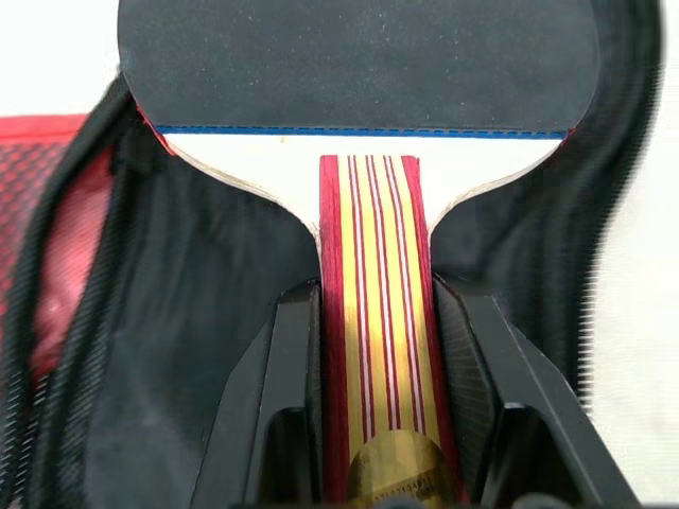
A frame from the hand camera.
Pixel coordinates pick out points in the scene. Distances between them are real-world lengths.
Q: Distance from point (233,471) to point (257,302)? Tell me briefly.
A: ~5.9 cm
Q: depth of point (211,161)
Tell me briefly.
A: 10.5 cm.
Q: Given 7 cm, is point (488,138) nearer the camera than that? Return a boolean.
A: False
Q: How far from point (509,354) is point (211,161)? Tell me briefly.
A: Straight line: 8.1 cm.
